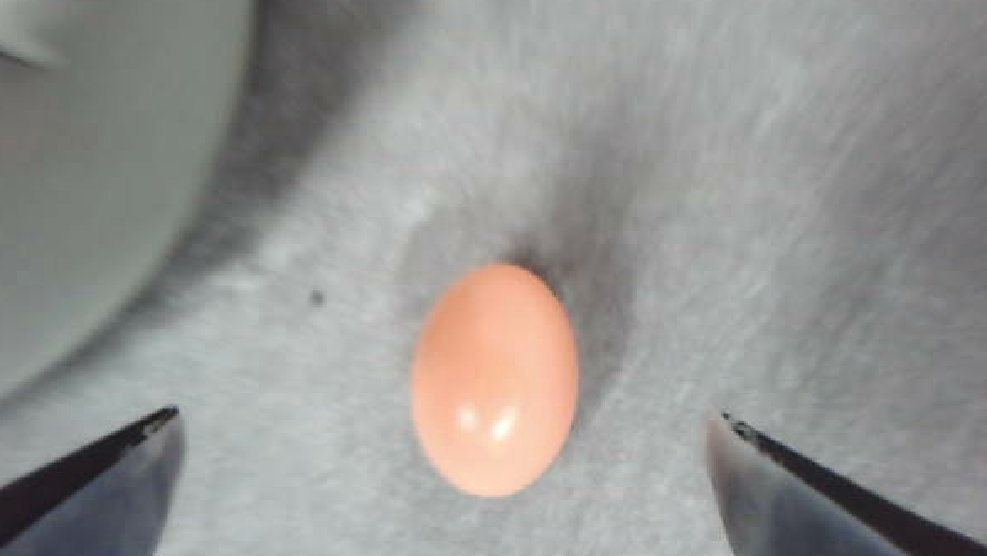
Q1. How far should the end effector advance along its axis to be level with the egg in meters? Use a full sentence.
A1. Projected onto the approach axis, the distance from the fingertips to the egg comes to 0.046 meters.

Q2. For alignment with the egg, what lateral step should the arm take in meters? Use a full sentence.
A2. To be in line with the egg, the fingertips should slide 0.009 meters right.

